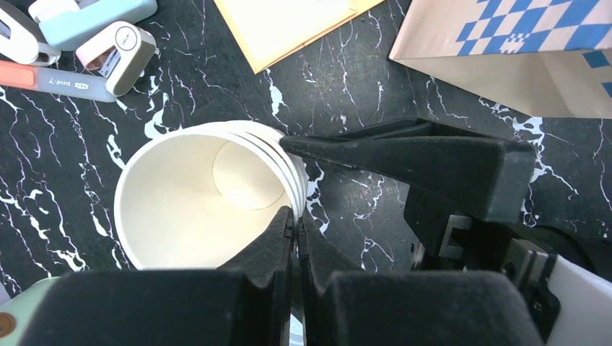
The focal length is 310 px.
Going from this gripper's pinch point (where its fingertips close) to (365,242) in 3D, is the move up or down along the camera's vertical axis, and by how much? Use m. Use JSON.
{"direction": "down", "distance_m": 0.053}

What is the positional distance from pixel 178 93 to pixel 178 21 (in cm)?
6.6

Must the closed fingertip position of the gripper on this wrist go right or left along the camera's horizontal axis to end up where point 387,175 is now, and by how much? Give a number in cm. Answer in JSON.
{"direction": "right", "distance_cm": 3.8}

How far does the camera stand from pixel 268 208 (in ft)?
0.605

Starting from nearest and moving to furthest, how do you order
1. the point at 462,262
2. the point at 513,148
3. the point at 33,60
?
the point at 513,148
the point at 462,262
the point at 33,60

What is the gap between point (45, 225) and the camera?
34.7 cm

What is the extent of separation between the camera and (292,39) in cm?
28.7

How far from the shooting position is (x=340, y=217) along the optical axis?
32.8 cm

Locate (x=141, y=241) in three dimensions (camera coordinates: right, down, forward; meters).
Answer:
(-0.081, 0.034, 0.158)

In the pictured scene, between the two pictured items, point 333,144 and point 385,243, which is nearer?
point 333,144

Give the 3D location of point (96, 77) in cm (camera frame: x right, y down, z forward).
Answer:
(-19.6, -9.5, 29.6)

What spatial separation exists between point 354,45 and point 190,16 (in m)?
0.156

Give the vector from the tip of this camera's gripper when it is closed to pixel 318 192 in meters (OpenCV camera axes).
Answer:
(0.021, 0.000, 0.173)

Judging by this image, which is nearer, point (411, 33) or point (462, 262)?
point (462, 262)

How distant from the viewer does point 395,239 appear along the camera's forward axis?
0.330 metres

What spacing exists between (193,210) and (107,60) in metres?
0.199

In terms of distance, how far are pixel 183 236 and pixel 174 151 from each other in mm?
49

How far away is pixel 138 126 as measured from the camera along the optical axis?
31.7 cm

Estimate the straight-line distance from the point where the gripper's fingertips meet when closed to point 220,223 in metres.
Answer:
0.058

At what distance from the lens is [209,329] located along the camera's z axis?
0.030 meters

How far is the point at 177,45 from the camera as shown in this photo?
298mm

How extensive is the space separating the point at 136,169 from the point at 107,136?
213 millimetres

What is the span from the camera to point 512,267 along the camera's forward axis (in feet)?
0.370

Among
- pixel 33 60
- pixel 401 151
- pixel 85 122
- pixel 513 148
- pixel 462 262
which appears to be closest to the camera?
pixel 513 148

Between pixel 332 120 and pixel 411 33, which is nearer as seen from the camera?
pixel 411 33

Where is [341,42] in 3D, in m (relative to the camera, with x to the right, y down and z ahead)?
(0.038, -0.124, 0.290)

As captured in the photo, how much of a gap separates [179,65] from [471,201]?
293 mm
